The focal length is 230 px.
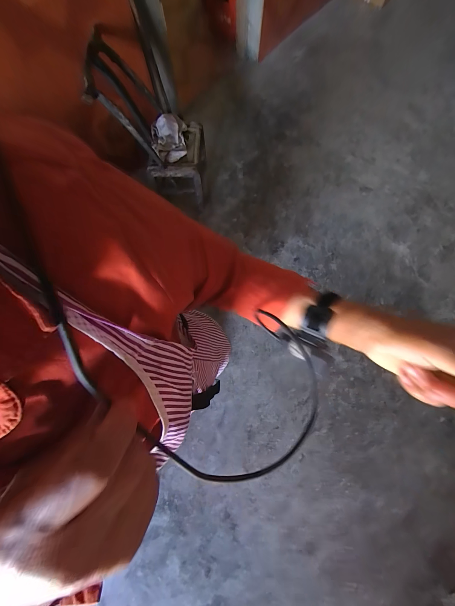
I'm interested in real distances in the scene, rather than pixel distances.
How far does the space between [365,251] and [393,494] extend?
4.527 feet

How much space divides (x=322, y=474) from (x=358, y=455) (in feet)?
0.665

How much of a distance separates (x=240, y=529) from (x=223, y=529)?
8.6cm

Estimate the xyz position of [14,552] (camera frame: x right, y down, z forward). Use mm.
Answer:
(-91, 107, 99)

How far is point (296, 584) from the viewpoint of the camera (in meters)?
1.058

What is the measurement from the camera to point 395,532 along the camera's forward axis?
44.03 inches

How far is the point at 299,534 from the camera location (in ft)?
3.591

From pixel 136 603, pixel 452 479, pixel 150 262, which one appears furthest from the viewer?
pixel 452 479

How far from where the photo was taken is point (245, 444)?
1.210 meters

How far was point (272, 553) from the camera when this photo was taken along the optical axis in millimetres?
1078

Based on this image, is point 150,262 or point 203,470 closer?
point 150,262

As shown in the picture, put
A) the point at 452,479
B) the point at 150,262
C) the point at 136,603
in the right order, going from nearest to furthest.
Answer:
the point at 150,262 → the point at 136,603 → the point at 452,479

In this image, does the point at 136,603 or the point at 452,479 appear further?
the point at 452,479

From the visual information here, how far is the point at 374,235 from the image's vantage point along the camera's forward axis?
137.4 centimetres

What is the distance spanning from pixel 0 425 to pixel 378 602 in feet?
5.834

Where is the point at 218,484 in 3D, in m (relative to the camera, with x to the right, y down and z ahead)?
(-0.049, 0.969, 1.229)

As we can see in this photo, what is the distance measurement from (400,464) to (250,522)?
2.616 ft

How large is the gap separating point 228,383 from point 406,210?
5.047ft

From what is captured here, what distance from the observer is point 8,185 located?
0.107 metres

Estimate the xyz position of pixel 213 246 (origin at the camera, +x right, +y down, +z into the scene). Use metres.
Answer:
(-0.016, -0.065, 0.265)

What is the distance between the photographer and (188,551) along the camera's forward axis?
108.6cm

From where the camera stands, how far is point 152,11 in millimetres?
1099
